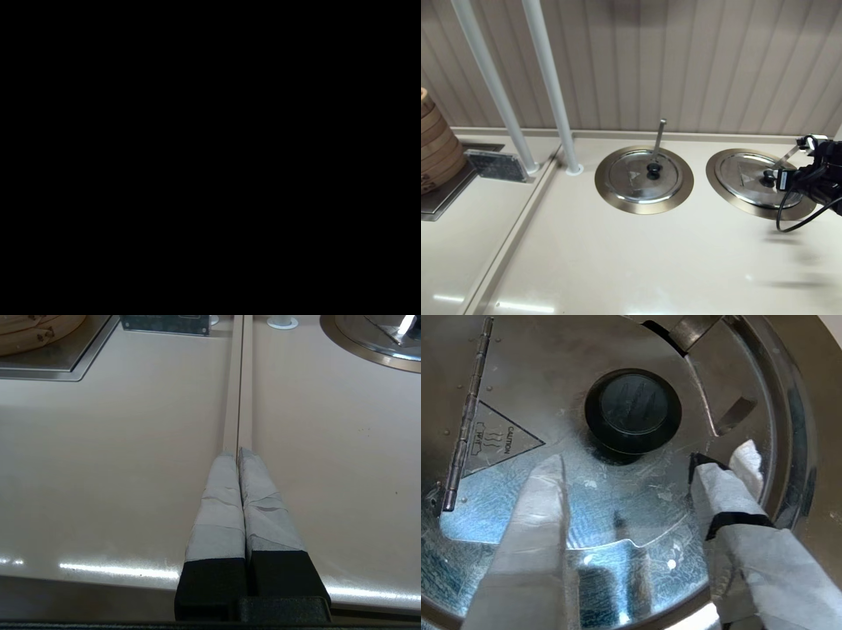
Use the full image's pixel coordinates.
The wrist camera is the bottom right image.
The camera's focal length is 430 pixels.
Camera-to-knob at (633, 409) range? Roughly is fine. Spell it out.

eight inches

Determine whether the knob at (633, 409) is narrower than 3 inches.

yep

